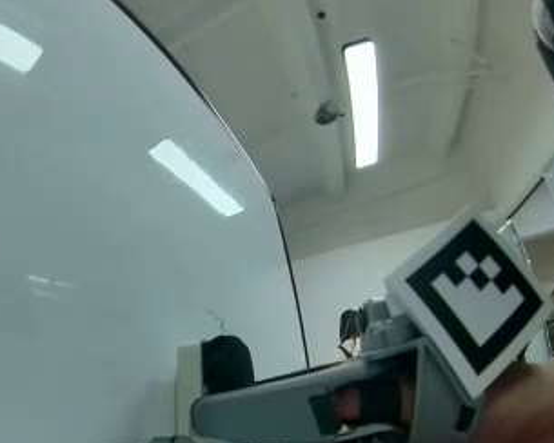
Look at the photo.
Give a pixel on an eraser, and its distance along the optical axis in cm. (222, 362), 14.4 cm
Pixel (89, 240): more than 30 cm from the lens or not? (Y/N) N
is pixel (307, 222) nearer to camera compared to pixel (89, 333)
(Y/N) N
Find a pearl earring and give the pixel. Not visible
